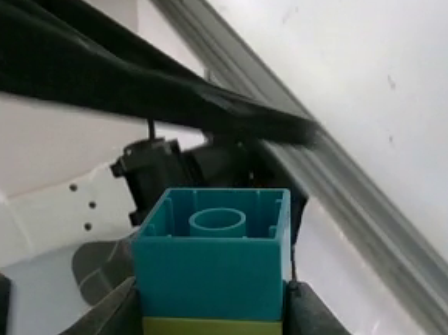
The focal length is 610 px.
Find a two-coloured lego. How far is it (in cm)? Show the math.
Location: (213, 295)
Endpoints: (139, 292), (285, 292)
Span in pixels = 285 - 139 = 146 px
True span: about 3.2 cm
Distance = focal length * true span / span in pixels = 610 * 3.2 / 146 = 13.4 cm
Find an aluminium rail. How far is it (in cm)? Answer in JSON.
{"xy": [382, 233], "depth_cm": 47.5}
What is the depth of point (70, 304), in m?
2.821
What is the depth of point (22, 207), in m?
0.508
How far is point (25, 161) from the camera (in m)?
0.869
